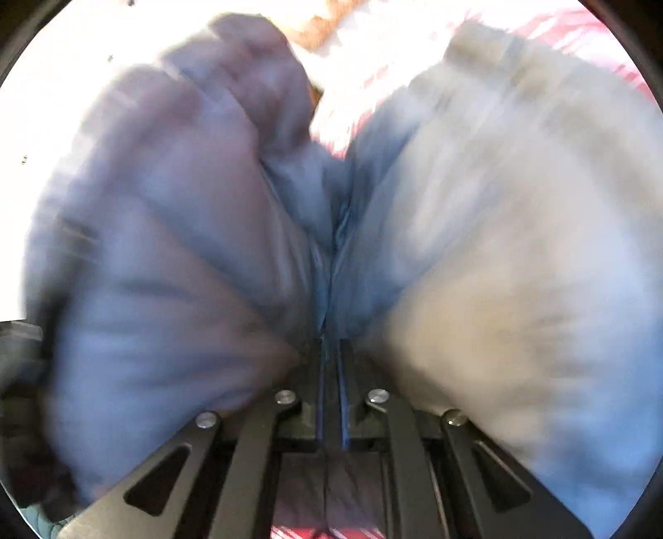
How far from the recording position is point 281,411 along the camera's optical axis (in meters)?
0.067

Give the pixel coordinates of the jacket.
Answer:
(497,248)

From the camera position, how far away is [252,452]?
0.168 feet

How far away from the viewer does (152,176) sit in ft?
0.205

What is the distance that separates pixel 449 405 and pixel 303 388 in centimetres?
5.2

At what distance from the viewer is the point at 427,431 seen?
6.1 cm

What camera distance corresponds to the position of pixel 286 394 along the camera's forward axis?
0.075 meters

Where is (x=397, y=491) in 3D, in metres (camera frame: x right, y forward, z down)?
(0.015, 0.040, 0.046)

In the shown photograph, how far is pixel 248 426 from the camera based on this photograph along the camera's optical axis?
60 millimetres

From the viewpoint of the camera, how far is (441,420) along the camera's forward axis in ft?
0.210

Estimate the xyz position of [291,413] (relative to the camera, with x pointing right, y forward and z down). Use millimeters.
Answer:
(-11, 70, 41)

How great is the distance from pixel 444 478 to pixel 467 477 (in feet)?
0.040

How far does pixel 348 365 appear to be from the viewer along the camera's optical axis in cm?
9.1

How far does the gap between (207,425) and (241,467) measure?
0.067ft

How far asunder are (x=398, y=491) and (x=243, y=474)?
35mm
